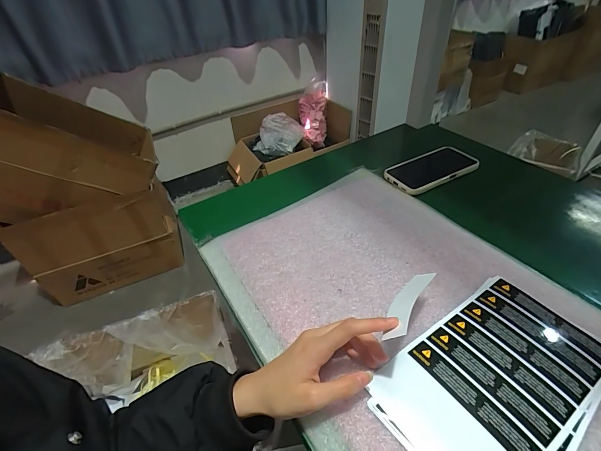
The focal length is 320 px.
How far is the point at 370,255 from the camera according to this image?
43.2cm

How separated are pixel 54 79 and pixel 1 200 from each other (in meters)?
0.524

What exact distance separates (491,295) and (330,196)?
0.272 meters

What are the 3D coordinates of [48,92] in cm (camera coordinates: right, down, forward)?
(-98.1, -52.0, 123.1)

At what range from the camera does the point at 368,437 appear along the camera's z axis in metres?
0.274

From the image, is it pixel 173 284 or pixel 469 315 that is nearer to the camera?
pixel 469 315

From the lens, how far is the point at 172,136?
169.3 centimetres

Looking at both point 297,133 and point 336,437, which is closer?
point 336,437

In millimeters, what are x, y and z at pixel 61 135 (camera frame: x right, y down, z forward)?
(-801, -303, 1058)

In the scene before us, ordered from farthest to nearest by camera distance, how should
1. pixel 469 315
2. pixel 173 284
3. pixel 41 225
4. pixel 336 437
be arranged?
1. pixel 173 284
2. pixel 41 225
3. pixel 469 315
4. pixel 336 437

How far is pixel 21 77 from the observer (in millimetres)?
1216

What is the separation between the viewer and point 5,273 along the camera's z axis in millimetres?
1483

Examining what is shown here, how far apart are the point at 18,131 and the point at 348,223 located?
44.99 inches

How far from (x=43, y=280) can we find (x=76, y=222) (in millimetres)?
295

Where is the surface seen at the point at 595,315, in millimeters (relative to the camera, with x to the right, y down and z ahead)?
(321, 98, 343)

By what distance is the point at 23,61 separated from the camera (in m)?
1.198

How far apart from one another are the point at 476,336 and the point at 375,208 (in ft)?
0.753

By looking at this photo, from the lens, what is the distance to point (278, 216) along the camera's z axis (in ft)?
1.664

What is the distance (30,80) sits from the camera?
4.020 feet

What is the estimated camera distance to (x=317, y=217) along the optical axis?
0.492 meters

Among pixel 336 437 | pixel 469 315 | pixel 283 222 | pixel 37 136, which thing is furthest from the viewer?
pixel 37 136

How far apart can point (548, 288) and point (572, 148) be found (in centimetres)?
161.0

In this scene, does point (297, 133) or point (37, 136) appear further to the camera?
point (297, 133)
